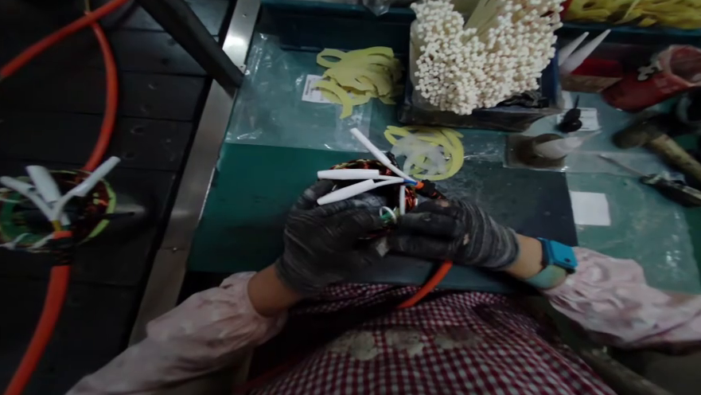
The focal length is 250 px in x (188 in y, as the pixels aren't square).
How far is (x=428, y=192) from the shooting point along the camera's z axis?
0.835 feet

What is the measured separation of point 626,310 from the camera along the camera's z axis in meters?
0.220

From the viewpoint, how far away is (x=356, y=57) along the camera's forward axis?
37.0 centimetres

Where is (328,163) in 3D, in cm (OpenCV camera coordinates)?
(-3.1, -6.7, 36.2)

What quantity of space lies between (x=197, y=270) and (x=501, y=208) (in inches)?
16.80

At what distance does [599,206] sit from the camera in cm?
37.1

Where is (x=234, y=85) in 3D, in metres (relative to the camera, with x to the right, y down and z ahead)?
(-0.171, -0.221, 0.366)

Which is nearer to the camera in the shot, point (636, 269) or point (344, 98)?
point (636, 269)

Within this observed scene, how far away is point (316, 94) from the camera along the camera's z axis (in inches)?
14.71

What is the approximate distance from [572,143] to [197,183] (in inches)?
19.34

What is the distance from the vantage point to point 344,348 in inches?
9.82

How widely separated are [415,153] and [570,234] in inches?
10.19

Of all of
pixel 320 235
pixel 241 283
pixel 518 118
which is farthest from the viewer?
pixel 518 118

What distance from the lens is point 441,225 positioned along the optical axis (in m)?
0.207

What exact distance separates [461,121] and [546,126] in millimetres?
141

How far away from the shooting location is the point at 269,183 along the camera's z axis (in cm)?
35.5

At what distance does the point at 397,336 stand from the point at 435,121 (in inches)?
13.63

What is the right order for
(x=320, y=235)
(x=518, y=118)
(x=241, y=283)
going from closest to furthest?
(x=320, y=235), (x=241, y=283), (x=518, y=118)

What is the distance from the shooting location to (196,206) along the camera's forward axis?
13.87 inches

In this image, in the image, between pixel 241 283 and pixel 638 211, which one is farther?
pixel 638 211

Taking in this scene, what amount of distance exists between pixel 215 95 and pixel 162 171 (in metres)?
0.167

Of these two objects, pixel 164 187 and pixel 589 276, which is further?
pixel 164 187

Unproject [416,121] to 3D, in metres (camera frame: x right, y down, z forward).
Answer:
(0.096, -0.148, 0.353)
